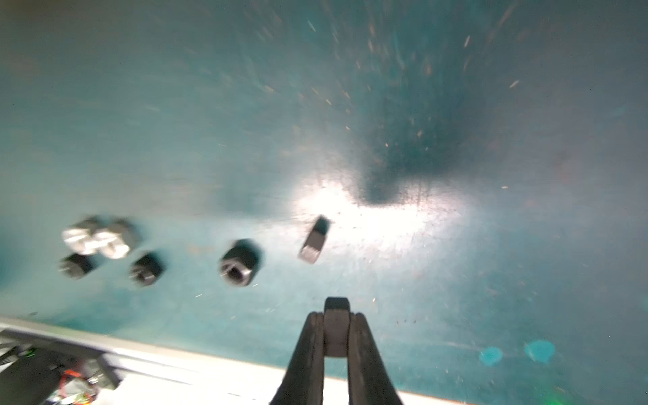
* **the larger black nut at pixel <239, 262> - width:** 24 millimetres
